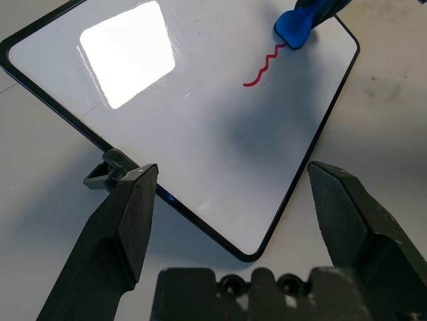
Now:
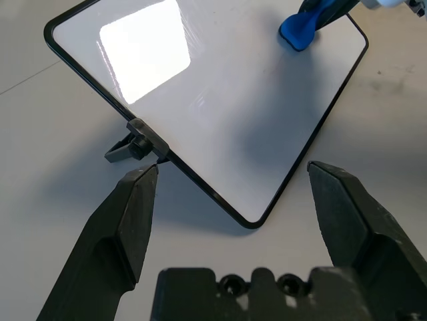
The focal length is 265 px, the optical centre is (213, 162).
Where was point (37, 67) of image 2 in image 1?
[11, 86]
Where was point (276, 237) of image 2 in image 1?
[275, 257]
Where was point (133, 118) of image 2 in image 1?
[110, 149]
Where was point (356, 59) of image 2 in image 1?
[350, 66]
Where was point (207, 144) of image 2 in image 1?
[195, 171]
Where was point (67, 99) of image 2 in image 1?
[44, 120]
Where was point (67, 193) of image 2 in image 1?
[46, 222]
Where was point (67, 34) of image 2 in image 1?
[27, 55]
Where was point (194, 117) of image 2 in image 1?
[179, 141]
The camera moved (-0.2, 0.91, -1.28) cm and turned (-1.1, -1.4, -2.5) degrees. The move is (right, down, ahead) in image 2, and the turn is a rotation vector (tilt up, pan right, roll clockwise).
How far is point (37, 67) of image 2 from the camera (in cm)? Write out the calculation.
Same point in image 1: (11, 86)
Lens distortion: small
Without the rotation = (11, 86) rotated by (1.1, 1.4, 2.5) degrees = (23, 73)
Parallax in x = 23 − 37 = -14 px
Pixels from centre = 23 − 213 = -190 px
Depth = (focal length × move right − pixels from centre × move ahead) / parallax = (265 × (-0.2) − (-190) × (-1.28)) / (-14) = (-53 − 243.2) / (-14) = -296.2 / (-14) = 21.2 cm
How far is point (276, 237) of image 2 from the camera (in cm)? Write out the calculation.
Same point in image 1: (275, 257)
Lens distortion: small
Without the rotation = (275, 257) rotated by (1.1, 1.4, 2.5) degrees = (277, 255)
Parallax in y = 255 − 237 = 18 px
Pixels from centre = 255 − 162 = 93 px
Depth = (focal length × move down − pixels from centre × move ahead) / parallax = (265 × 0.91 − 93 × (-1.28)) / 18 = (241.15 − (-119.04)) / 18 = 360.19 / 18 = 20.0 cm
